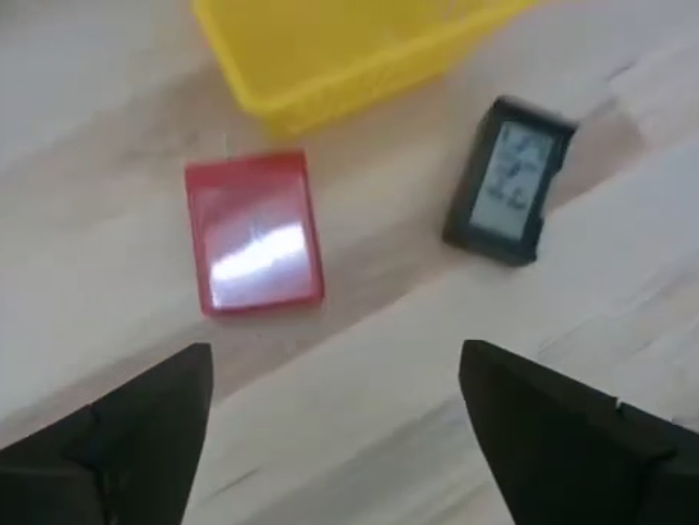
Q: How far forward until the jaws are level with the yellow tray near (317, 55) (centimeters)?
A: 14.0 centimeters ahead.
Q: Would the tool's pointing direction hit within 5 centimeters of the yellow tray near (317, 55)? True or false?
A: false
